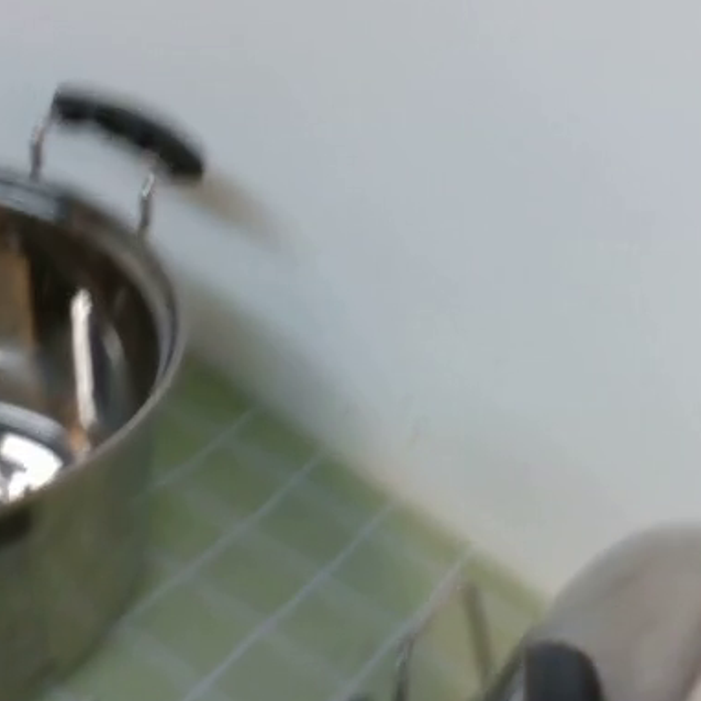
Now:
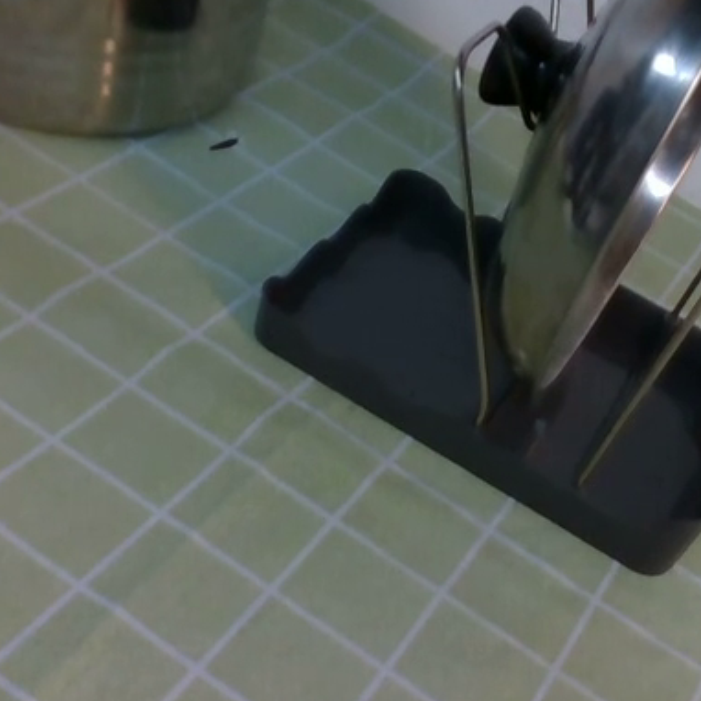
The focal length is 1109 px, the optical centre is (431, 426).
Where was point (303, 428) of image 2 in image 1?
out of view
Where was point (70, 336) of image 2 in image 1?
out of view
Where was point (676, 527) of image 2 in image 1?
out of view
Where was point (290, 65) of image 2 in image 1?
[192, 562]
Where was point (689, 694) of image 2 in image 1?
out of view
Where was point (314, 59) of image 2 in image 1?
[225, 546]
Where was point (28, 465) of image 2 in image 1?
out of view
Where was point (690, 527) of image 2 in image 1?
out of view
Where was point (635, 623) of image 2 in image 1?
out of view
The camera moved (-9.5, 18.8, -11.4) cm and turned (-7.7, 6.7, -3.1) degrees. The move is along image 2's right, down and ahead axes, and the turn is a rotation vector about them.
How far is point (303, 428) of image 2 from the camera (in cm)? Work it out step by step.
Match in image 1: out of view, so can't triangulate
Depth: about 44.2 cm
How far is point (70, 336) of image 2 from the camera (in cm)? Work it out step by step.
Match in image 1: out of view, so can't triangulate
Depth: about 43.8 cm
